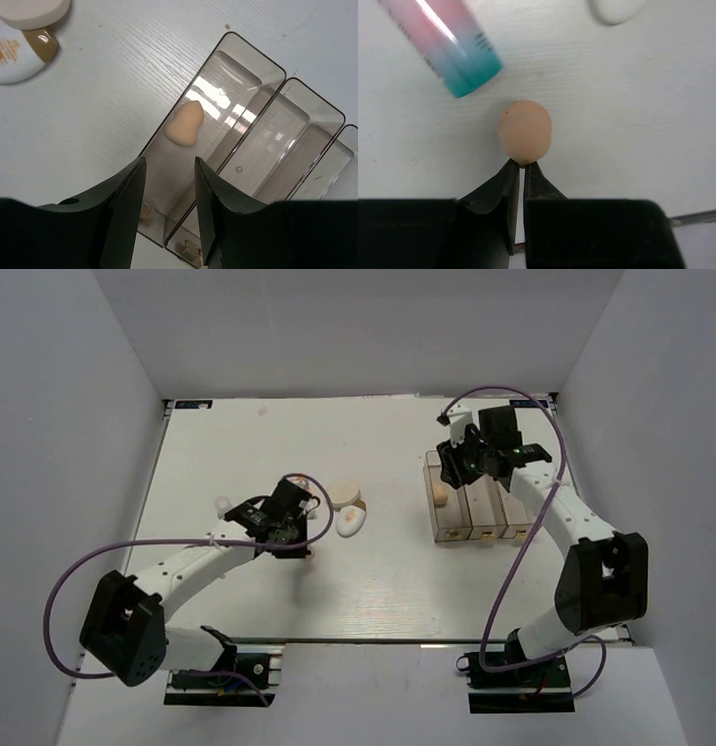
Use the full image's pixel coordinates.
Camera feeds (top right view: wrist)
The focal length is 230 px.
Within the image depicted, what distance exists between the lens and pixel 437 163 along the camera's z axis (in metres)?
0.216

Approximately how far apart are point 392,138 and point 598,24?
20.5cm

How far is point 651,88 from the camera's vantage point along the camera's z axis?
0.222 metres

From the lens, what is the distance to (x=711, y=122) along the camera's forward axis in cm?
25.2

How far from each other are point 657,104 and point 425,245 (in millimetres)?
246

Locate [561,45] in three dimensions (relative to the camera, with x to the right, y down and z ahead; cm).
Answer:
(2.0, -7.5, 19.1)

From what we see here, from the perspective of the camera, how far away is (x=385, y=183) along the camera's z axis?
0.706ft

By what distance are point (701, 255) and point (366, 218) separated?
445 millimetres

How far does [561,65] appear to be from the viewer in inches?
7.79

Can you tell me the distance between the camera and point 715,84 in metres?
0.232

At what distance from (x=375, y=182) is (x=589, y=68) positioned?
0.230 m

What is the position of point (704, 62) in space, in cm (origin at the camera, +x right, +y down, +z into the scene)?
(16.1, -6.9, 22.0)

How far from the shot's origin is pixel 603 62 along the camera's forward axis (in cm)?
20.4

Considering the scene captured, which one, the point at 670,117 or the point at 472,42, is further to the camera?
the point at 670,117

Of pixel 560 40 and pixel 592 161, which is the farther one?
pixel 592 161

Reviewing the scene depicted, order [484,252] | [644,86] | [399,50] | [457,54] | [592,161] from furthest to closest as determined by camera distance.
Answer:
[592,161] → [644,86] → [399,50] → [457,54] → [484,252]

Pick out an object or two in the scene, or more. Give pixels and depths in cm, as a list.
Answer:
- pink-blue tube (443,37): 13.9 cm

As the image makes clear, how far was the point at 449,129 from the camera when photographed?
20.4 centimetres
